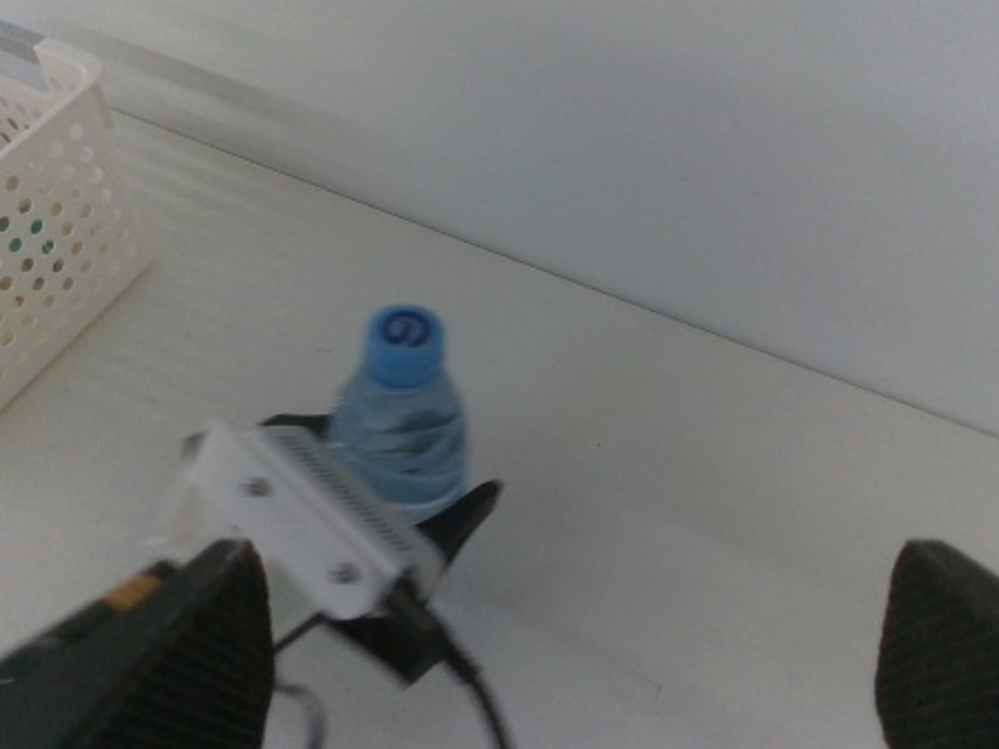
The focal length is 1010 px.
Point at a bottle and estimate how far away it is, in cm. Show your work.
Position in the image: (398, 417)
Opposite edges: (328, 432), (458, 401)
Size in pixels = √((458 - 328)² + (432 - 401)²) = 134 px
True size ≈ 5.7 cm
Distance from the camera = focal length · true size / size in pixels = 1010 · 5.7 / 134 = 43.0 cm
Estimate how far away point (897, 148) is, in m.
0.46
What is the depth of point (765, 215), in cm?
52.7
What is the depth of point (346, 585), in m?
0.34
